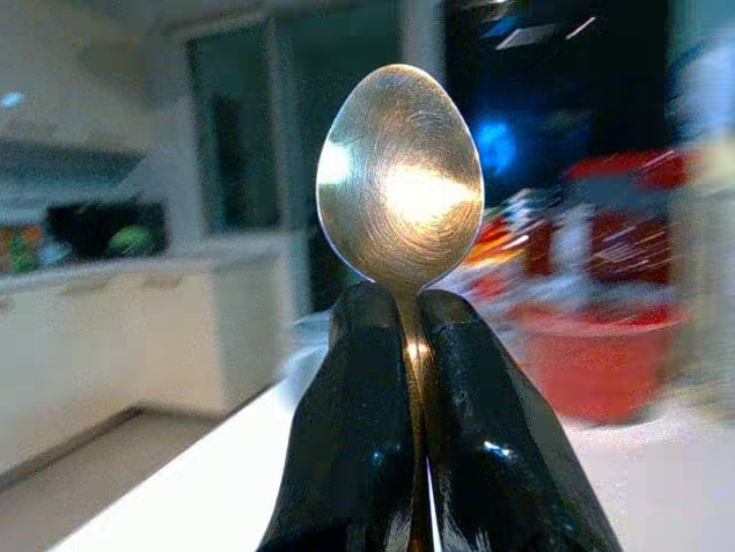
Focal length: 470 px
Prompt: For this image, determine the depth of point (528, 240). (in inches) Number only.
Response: 19.8

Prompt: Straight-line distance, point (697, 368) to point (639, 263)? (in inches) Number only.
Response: 4.1

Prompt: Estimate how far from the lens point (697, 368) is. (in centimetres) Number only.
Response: 40.8

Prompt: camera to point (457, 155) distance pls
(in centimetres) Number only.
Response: 11.6

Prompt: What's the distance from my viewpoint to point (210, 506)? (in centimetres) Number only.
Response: 30.0

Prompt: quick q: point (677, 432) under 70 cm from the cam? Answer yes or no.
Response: yes

